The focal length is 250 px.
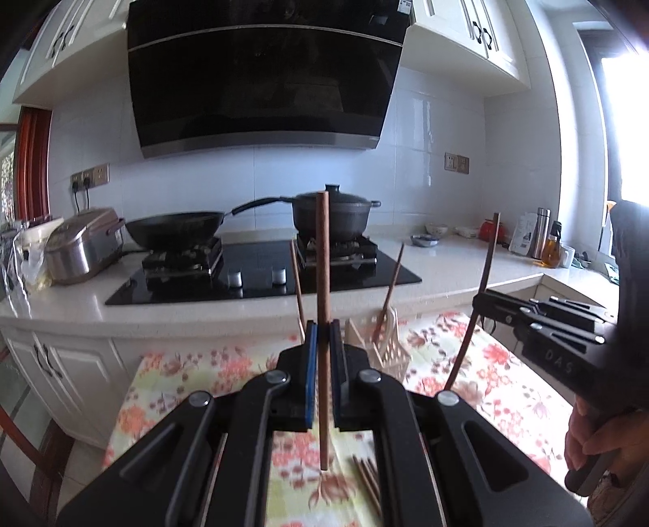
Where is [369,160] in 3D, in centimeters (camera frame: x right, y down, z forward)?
(19.5, -45.4, 99.0)

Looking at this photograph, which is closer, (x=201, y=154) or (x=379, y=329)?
(x=379, y=329)

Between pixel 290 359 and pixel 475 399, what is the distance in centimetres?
42.9

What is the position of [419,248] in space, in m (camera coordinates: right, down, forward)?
(0.361, -0.071, 0.894)

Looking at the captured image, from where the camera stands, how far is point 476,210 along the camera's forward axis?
3.900 ft

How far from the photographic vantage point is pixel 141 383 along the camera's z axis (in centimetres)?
35.2

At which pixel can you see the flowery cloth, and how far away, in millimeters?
[487, 365], 416 millimeters

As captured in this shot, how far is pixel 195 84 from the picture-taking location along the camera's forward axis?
558mm

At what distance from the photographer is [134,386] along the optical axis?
0.339m

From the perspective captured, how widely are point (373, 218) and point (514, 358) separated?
0.817 meters

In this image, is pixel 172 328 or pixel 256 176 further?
pixel 256 176

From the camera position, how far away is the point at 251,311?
46.2 cm

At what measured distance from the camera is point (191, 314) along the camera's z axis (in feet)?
1.443

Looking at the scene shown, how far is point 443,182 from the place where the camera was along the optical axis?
1.094 meters

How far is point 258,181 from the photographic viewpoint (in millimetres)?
921

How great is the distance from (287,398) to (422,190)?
3.924 ft

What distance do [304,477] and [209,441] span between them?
292 mm

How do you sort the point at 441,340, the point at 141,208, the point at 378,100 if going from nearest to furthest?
1. the point at 441,340
2. the point at 378,100
3. the point at 141,208
